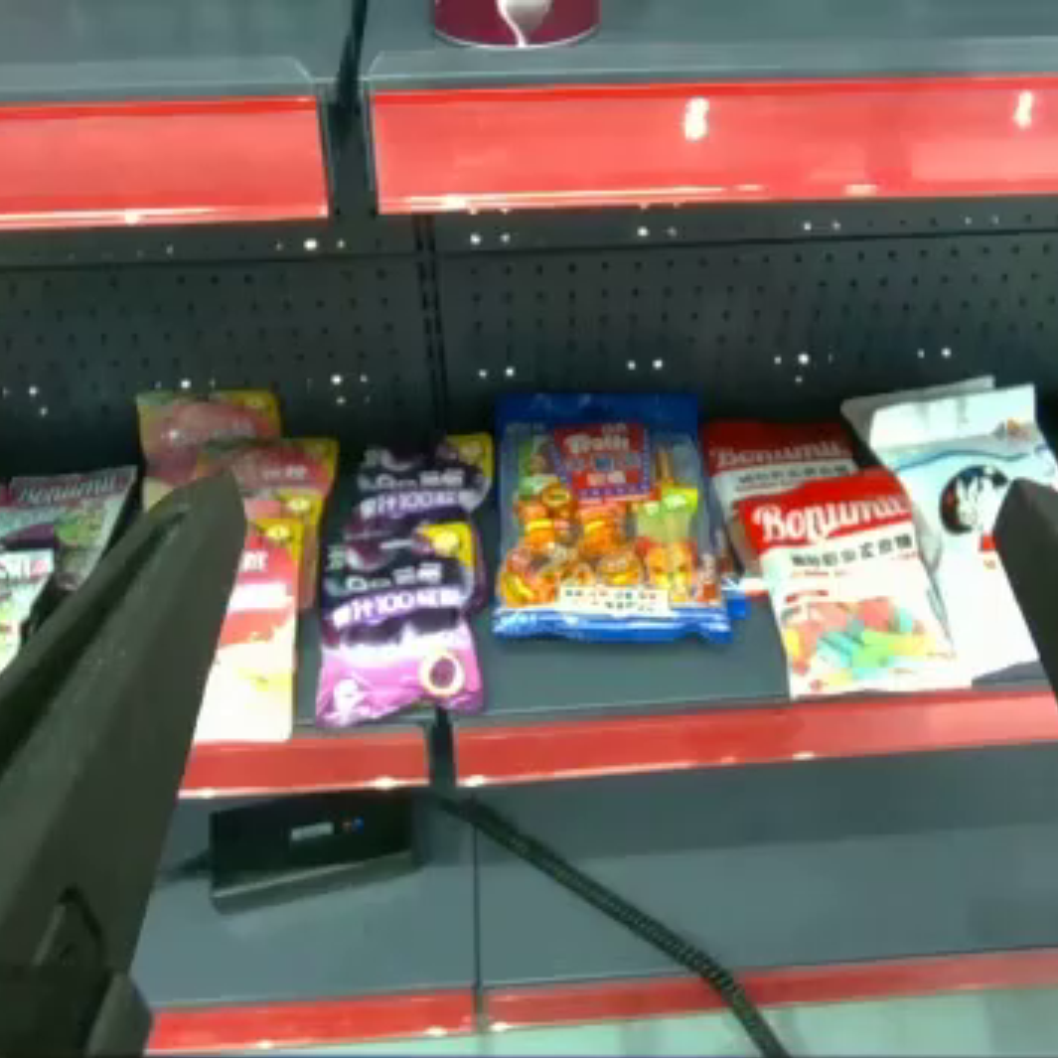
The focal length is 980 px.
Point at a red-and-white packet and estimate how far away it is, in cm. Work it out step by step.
Position in the image: (830, 531)
Edges: (820, 481), (880, 690)
Apparent span = √((880 - 820)² + (690 - 481)²) = 217 px
Physical span ≈ 15.7 cm
Distance from the camera = focal length · physical span / apparent span = 980 · 15.7 / 217 = 70.9 cm
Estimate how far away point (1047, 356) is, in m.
0.81
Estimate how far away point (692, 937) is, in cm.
91.3
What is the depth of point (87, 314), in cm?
70.6
